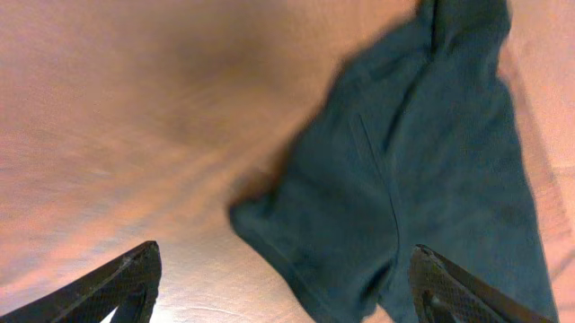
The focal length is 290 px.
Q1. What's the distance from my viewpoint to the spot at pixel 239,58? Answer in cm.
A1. 24.0 cm

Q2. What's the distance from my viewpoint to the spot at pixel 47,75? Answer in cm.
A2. 19.8 cm

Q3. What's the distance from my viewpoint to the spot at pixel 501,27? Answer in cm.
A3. 32.3 cm

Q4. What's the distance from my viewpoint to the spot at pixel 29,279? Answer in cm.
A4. 18.5 cm

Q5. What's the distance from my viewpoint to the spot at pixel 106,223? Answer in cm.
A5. 20.1 cm

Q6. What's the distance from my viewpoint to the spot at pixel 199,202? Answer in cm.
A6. 22.0 cm

